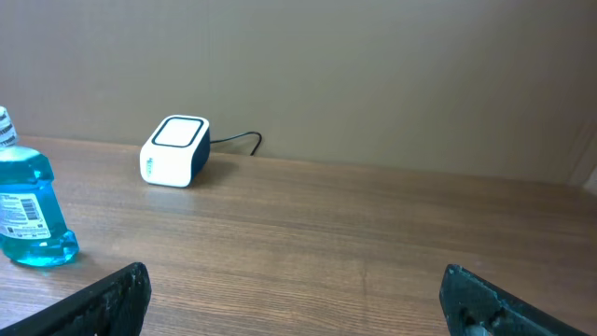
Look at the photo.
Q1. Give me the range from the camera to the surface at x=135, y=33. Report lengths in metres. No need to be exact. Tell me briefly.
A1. 0.57 m, roughly.

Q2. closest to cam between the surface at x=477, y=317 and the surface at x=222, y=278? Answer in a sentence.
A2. The surface at x=477, y=317 is nearer.

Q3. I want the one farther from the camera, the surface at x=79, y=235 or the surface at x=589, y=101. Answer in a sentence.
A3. That would be the surface at x=589, y=101.

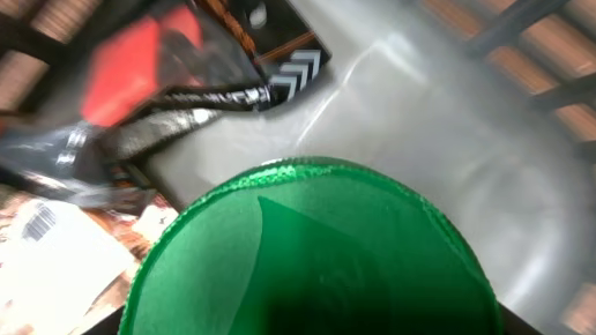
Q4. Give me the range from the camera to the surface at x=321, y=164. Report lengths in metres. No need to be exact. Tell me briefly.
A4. 0.06 m, roughly.

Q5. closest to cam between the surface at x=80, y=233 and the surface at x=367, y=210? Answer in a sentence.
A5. The surface at x=367, y=210 is nearer.

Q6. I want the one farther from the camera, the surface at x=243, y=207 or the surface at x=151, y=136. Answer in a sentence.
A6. That would be the surface at x=151, y=136.

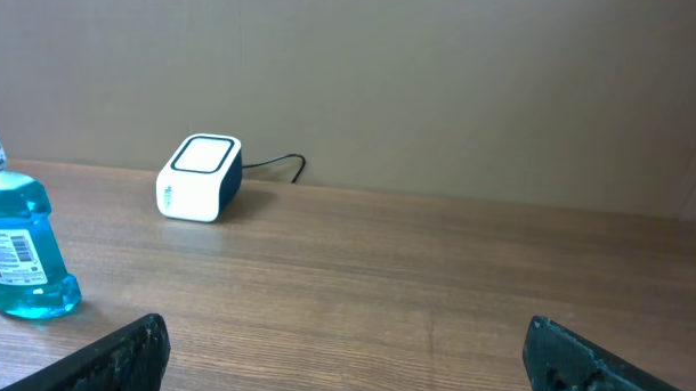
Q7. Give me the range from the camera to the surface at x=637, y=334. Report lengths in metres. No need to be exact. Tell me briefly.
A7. 0.37 m, roughly.

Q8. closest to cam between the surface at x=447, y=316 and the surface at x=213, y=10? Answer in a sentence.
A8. The surface at x=447, y=316 is nearer.

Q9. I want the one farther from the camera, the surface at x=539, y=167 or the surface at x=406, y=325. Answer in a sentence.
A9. That would be the surface at x=539, y=167.

